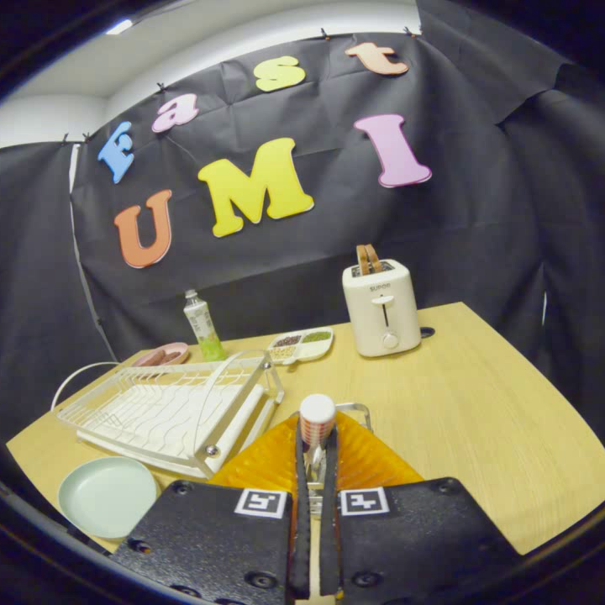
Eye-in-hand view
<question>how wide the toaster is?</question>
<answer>Roughly 0.117 meters.</answer>
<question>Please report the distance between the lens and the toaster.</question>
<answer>Maybe 0.444 meters.</answer>
